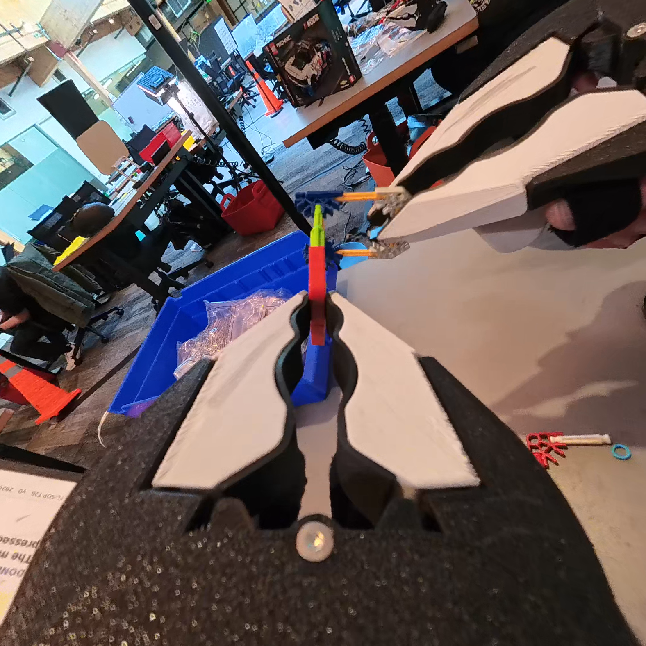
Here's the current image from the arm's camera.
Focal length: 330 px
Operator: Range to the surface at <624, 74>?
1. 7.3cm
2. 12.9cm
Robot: 2.
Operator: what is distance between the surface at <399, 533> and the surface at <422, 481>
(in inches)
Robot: 0.5in
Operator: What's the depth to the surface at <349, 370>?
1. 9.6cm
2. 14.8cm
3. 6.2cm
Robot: 1.
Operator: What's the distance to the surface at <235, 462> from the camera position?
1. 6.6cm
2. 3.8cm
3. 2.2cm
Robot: 1.
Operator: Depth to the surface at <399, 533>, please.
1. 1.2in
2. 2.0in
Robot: 2.
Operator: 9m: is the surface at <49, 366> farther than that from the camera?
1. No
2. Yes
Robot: 1.
